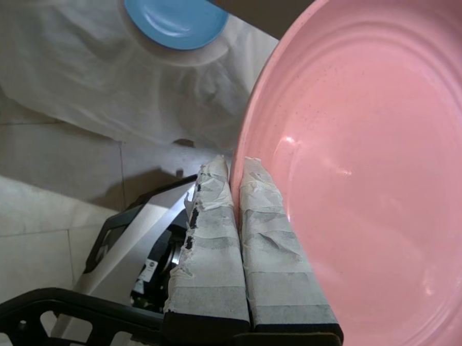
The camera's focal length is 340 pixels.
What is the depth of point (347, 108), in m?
0.17
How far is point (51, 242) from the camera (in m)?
1.03
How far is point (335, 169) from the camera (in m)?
0.17
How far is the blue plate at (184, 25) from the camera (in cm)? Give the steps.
Physical span ≈ 15.9 cm
Edges: (135, 25), (225, 25)
Span in pixels = 225 − 135 = 90 px
Distance from the camera = focal length × physical span / span in pixels = 340 × 15.9 / 90 = 60.1 cm
